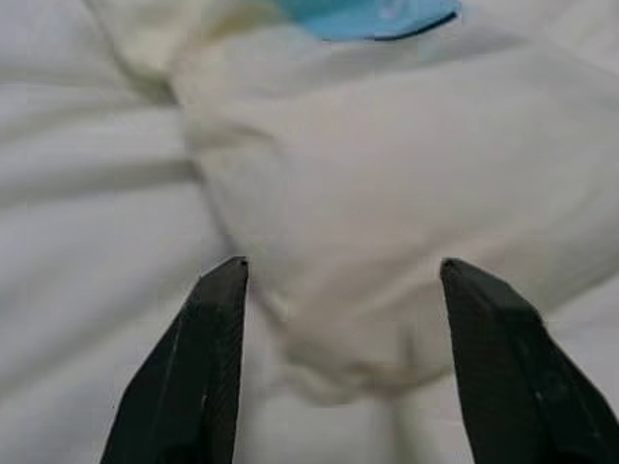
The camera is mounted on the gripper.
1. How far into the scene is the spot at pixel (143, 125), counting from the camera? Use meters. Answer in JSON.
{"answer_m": 0.173}
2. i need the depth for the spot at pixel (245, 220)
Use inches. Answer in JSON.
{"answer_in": 5.6}
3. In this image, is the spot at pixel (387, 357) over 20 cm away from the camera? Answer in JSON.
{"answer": false}
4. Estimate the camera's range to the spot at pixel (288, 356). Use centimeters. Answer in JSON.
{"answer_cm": 14.7}
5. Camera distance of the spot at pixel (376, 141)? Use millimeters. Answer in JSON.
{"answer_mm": 156}
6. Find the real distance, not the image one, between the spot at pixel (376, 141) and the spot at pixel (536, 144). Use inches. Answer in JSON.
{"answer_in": 2.1}
